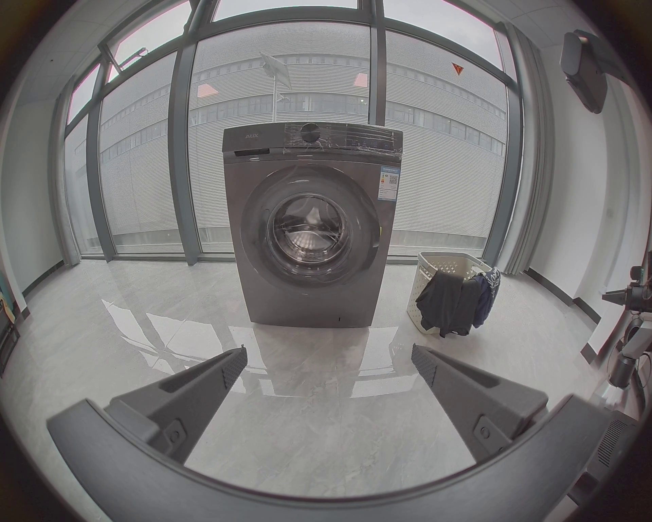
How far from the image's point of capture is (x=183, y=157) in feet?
3.38

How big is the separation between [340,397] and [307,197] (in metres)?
0.70

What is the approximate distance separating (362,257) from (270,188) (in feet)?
1.33

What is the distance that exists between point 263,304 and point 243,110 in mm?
1325

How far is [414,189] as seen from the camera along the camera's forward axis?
4.181 feet

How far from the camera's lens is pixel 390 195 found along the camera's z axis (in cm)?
54.9

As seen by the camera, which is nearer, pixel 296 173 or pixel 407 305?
pixel 296 173

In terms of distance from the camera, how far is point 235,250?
0.64 metres

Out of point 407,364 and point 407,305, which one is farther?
point 407,305

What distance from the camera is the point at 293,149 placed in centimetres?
47.6

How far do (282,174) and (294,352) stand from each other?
0.69m

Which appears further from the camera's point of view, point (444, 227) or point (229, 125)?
point (444, 227)

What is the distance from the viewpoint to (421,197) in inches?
51.49

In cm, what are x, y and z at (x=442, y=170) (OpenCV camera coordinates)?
(96.7, -75.0, 120.2)

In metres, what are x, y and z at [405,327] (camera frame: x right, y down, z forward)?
(0.412, 0.341, 0.831)

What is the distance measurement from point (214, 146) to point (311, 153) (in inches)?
44.24

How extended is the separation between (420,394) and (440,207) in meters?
1.43

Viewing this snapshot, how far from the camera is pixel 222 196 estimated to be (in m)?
1.24

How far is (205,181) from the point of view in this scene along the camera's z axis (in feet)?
3.84

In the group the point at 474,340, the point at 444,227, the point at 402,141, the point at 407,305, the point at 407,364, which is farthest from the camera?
the point at 444,227

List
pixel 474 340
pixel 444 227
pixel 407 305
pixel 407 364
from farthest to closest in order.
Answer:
1. pixel 444 227
2. pixel 407 305
3. pixel 474 340
4. pixel 407 364

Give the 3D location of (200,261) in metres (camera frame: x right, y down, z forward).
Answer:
(-1.128, 0.005, 1.391)

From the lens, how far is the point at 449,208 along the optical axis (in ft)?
4.43
